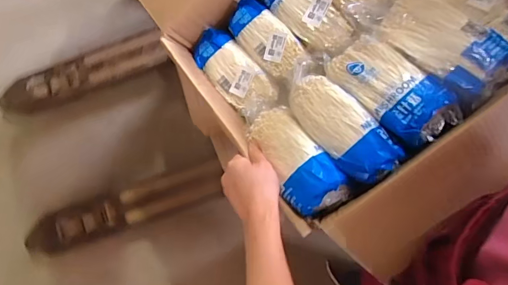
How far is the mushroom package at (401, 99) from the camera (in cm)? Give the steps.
Opposite edges: (347, 47), (444, 132)
Physical size ≈ 17.3 cm
Size in pixels = √((444 - 347)² + (132 - 47)²) = 129 px
Focal length ≈ 370 px
Distance = focal length · physical size / size in pixels = 370 · 17.3 / 129 = 49.6 cm
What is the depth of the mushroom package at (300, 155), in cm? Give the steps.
Opposite edges: (254, 118), (333, 208)
Physical size ≈ 16.2 cm
Size in pixels = √((333 - 254)² + (208 - 118)²) = 120 px
Distance = focal length · physical size / size in pixels = 370 · 16.2 / 120 = 50.0 cm
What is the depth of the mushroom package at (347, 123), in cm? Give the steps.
Opposite edges: (296, 80), (388, 174)
Physical size ≈ 17.6 cm
Size in pixels = √((388 - 296)² + (174 - 80)²) = 132 px
Distance = focal length · physical size / size in pixels = 370 · 17.6 / 132 = 49.3 cm
